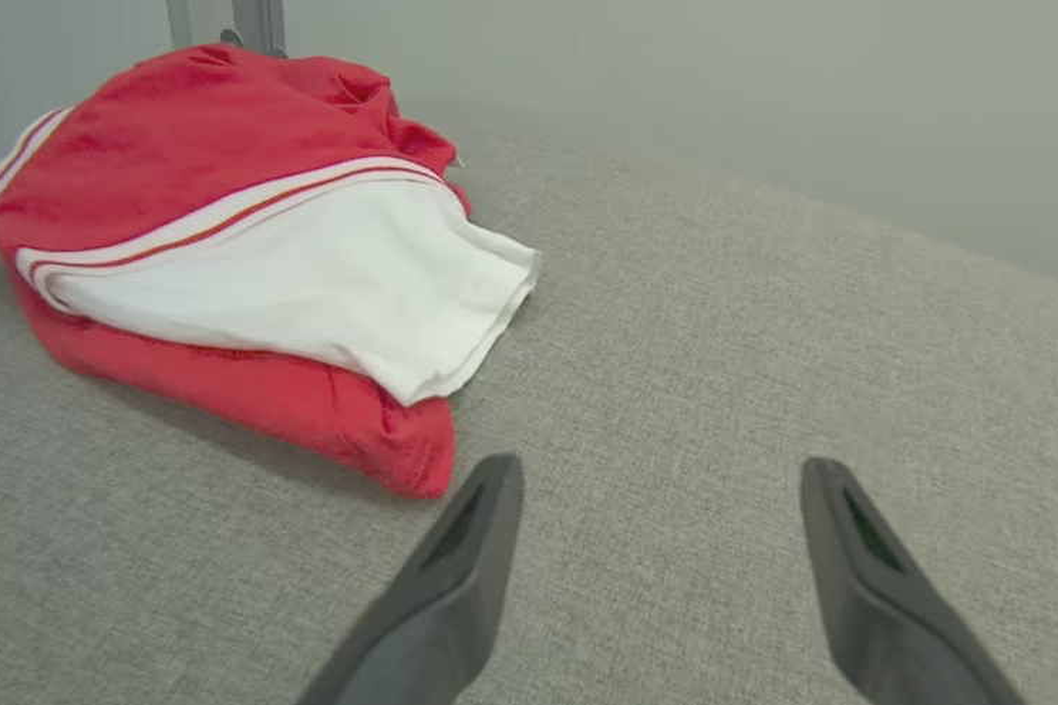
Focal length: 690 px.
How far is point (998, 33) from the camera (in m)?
0.62
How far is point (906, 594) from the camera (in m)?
0.08
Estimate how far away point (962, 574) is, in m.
0.22
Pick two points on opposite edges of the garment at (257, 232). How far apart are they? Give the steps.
True size ≈ 19.7 cm
Edge pixels: (17, 142), (504, 326)
Size in pixels = √((504 - 17)² + (326 - 142)²) = 521 px
